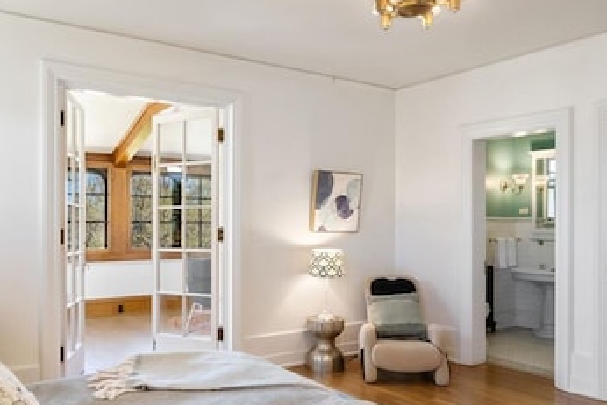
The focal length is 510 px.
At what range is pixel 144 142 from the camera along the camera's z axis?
280 inches

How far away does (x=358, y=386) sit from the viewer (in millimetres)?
4002

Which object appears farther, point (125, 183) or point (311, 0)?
point (125, 183)

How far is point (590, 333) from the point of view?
160 inches

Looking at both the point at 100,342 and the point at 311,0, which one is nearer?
the point at 311,0

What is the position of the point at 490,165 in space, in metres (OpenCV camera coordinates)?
(2.17, -0.42, 6.48)

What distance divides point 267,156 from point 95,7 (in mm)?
1854

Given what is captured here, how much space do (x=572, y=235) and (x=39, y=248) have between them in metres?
3.95

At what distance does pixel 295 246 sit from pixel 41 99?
244cm

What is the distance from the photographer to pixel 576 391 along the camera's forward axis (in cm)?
407

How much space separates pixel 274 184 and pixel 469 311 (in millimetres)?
2088

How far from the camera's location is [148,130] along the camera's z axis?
22.0 ft

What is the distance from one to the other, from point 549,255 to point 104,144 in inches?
233

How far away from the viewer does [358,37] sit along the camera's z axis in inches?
156

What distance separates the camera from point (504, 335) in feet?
19.9

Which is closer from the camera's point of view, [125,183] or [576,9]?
[576,9]

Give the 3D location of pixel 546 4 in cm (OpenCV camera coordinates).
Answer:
(149, -123, 351)

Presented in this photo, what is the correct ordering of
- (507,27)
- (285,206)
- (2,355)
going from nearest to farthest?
(2,355) → (507,27) → (285,206)

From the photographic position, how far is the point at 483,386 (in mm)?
4143

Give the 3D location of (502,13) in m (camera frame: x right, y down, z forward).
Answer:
(1.27, -1.23, 3.61)

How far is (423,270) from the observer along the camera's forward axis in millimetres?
5144

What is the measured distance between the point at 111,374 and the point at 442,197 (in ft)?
12.3

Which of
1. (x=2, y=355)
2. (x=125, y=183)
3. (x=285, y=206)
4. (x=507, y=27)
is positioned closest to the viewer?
(x=2, y=355)
